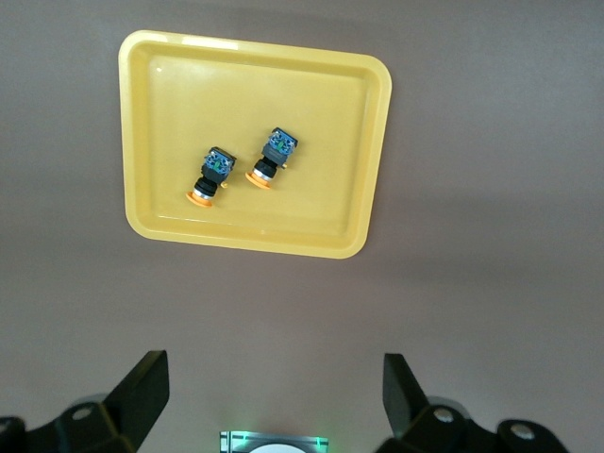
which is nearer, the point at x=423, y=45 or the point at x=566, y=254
the point at x=423, y=45
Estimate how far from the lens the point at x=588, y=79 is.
46.3 cm
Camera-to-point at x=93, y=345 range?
60.1 cm
